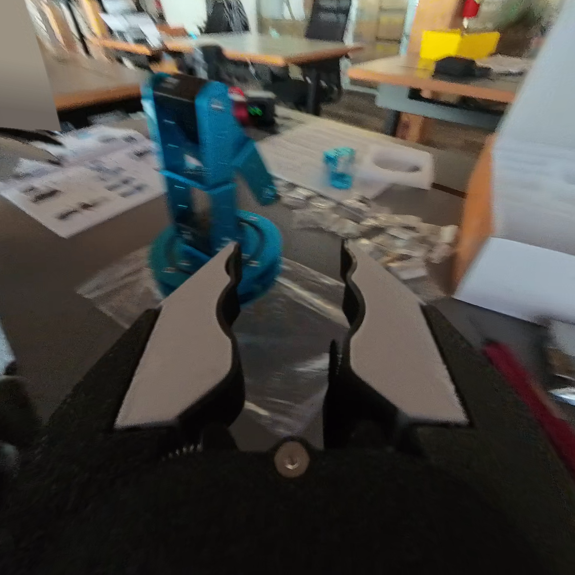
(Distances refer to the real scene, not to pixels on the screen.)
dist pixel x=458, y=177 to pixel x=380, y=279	53.4 cm.
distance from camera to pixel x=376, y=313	8.9 cm.
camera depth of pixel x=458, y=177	51.3 cm.
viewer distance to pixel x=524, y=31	339.2 cm.
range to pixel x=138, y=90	108.0 cm.
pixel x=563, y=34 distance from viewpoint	27.4 cm.
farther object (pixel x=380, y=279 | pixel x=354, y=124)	Pixel x=354, y=124.
